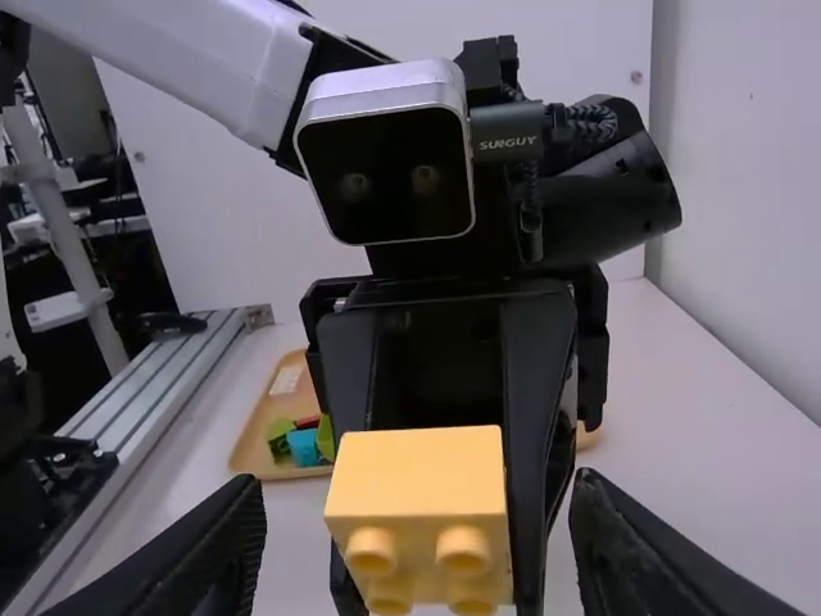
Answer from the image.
distance camera to the block located at (417, 475)	9 centimetres
